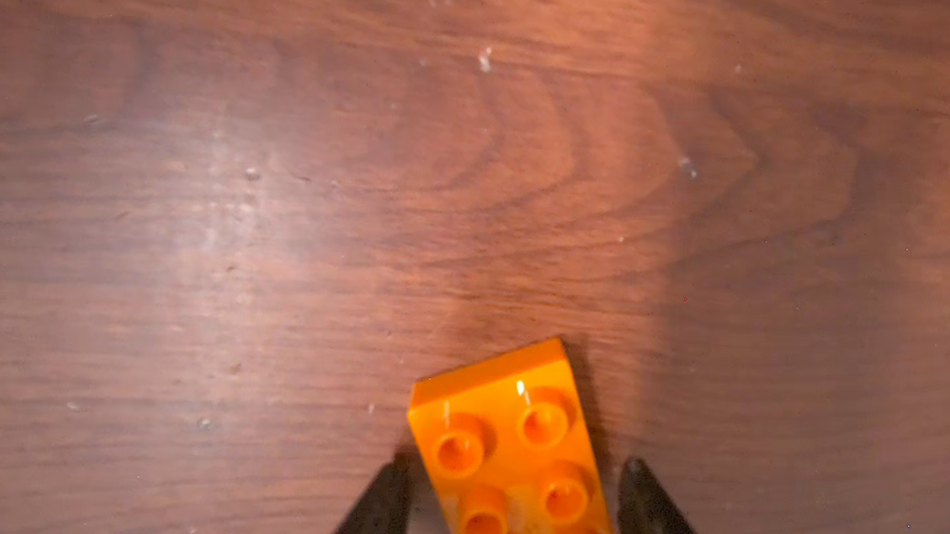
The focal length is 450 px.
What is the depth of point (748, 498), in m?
0.108
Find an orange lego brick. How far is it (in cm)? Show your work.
Pixel: (495, 414)
Endpoints: (451, 532), (600, 484)
Size in pixels = sqrt((600 - 451)**2 + (532 - 484)**2) = 157 px
Real size ~ 2.9 cm
Depth = focal length * real size / size in pixels = 450 * 2.9 / 157 = 8.3 cm
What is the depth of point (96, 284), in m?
0.082
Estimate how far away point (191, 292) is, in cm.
8.4
